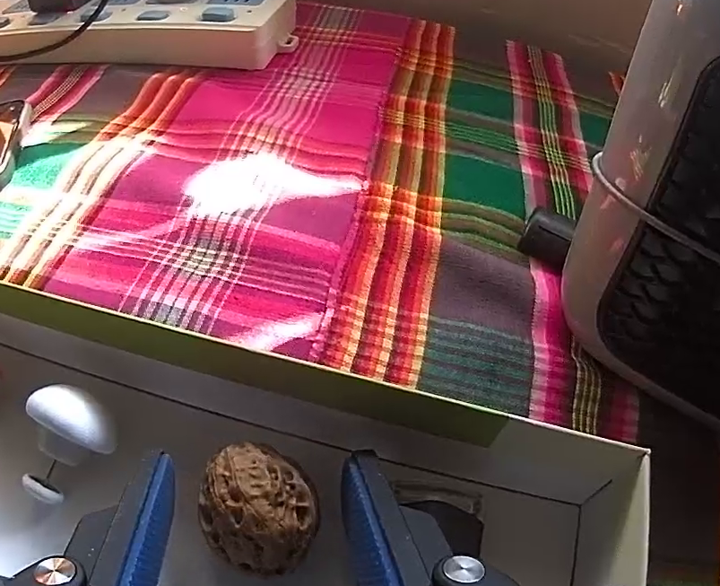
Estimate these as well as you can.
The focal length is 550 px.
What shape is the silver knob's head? rounded, like a mushroom cap
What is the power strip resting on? The power strip is on the plaid cloth.
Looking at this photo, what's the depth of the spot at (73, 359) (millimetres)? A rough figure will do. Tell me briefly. Around 143 mm.
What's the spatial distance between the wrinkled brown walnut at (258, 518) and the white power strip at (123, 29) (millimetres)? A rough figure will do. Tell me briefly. About 281 mm.
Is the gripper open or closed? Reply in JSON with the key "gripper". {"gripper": "open"}
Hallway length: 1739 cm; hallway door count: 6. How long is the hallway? The hallway is 1739 cm long.
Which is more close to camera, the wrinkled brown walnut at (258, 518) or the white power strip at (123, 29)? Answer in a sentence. The wrinkled brown walnut sits closer.
